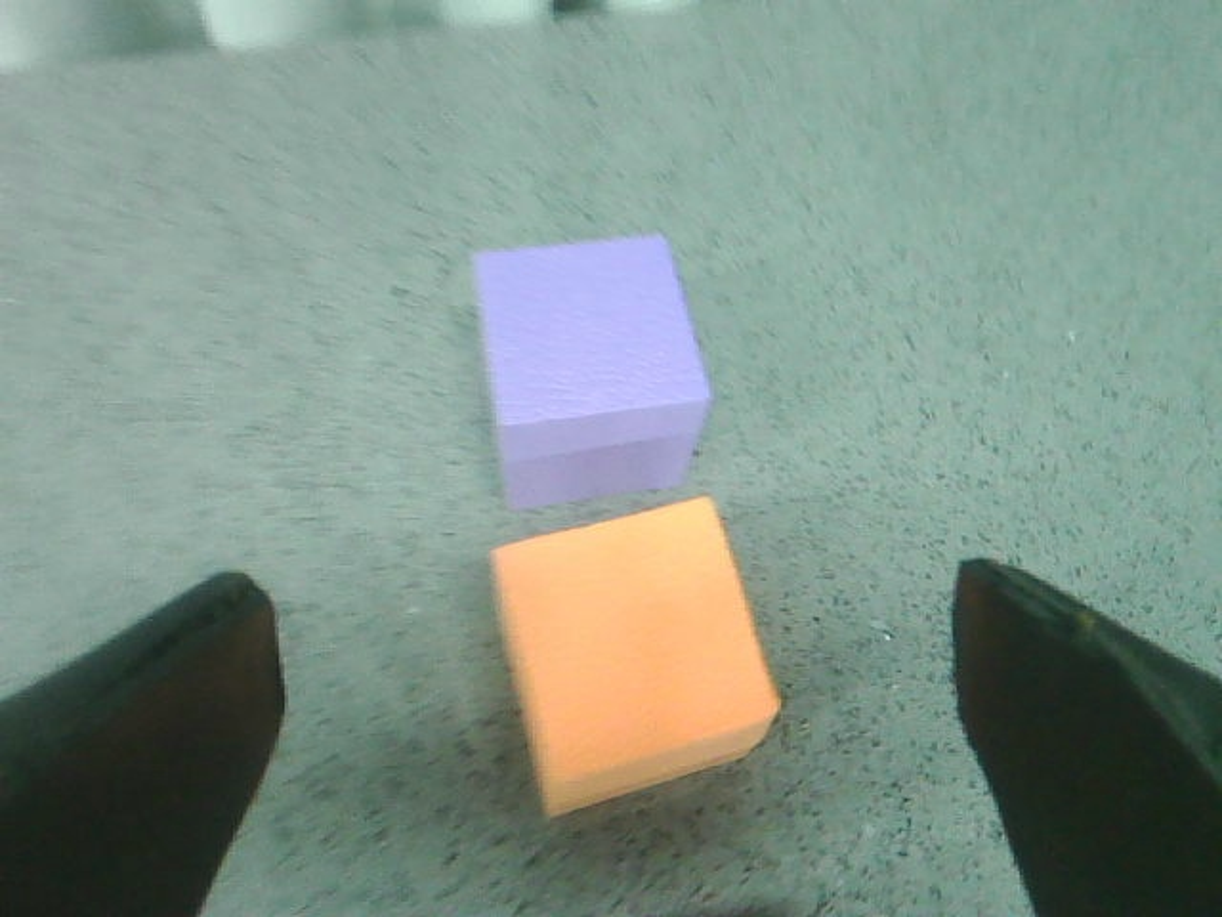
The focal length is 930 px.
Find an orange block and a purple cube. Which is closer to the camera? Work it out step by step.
Orange block: pixel (642, 679), depth ≈ 22.7 cm
Purple cube: pixel (600, 386), depth ≈ 26.8 cm
Comparison: 22.7 < 26.8
Answer: orange block
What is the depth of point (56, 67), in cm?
39.2
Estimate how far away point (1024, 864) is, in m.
0.09
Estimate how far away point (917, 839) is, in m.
0.27
